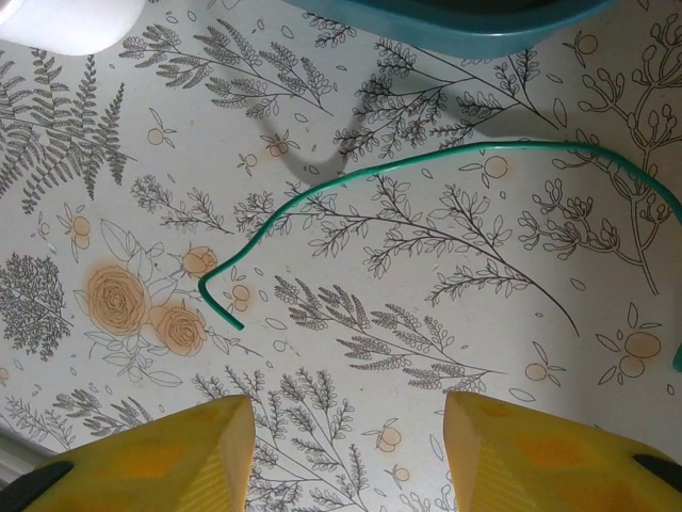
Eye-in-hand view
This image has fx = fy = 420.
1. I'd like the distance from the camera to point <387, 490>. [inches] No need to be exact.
8 inches from the camera.
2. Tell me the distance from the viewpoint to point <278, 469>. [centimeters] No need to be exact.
I'd say 22 centimeters.
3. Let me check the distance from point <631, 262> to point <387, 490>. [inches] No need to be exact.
My estimate is 6 inches.
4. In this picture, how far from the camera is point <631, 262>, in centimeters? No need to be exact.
It's 16 centimeters away.
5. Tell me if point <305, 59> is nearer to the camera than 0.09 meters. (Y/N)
N
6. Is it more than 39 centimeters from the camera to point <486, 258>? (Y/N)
N
